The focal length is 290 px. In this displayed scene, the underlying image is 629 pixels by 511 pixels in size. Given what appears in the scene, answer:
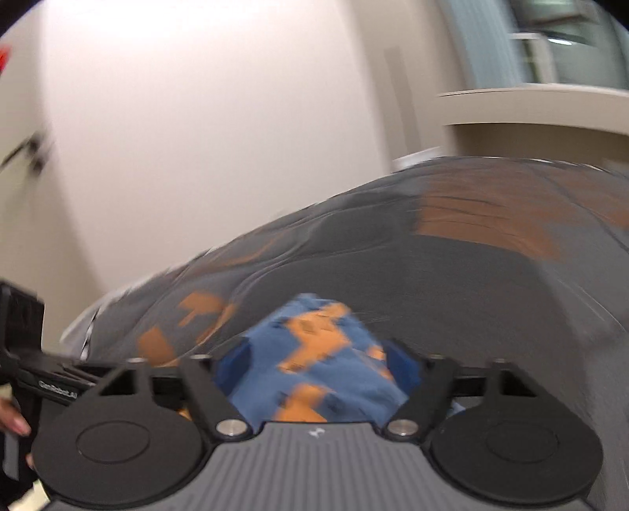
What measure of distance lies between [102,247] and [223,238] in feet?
2.21

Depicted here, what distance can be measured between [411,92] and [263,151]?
1035 millimetres

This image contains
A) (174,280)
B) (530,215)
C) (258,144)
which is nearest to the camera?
(530,215)

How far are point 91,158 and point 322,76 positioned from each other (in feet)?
4.77

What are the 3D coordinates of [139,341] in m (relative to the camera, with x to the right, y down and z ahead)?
(-0.250, 0.095, 0.339)

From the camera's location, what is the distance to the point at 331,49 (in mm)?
1551

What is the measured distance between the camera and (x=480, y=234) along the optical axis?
407 millimetres

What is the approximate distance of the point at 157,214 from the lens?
1.29m

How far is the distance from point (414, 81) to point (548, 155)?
3.301 ft

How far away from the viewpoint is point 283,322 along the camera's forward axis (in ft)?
0.73

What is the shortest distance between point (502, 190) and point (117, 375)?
74.7 centimetres

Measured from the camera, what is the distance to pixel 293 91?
1.50 meters

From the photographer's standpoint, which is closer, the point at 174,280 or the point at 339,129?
the point at 174,280

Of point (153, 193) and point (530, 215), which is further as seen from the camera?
point (153, 193)

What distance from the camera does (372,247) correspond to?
1.483ft

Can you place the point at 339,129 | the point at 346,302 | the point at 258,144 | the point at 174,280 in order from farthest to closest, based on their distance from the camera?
the point at 339,129
the point at 258,144
the point at 174,280
the point at 346,302

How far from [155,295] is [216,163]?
1102 millimetres

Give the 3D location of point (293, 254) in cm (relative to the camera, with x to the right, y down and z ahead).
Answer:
(-4.6, -3.1, 50.0)

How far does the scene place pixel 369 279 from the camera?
0.37 meters

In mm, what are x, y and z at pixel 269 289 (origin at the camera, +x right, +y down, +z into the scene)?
(-70, 24, 400)

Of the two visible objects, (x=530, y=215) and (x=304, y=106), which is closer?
(x=530, y=215)

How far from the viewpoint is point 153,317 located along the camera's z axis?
0.39 m

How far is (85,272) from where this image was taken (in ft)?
3.72
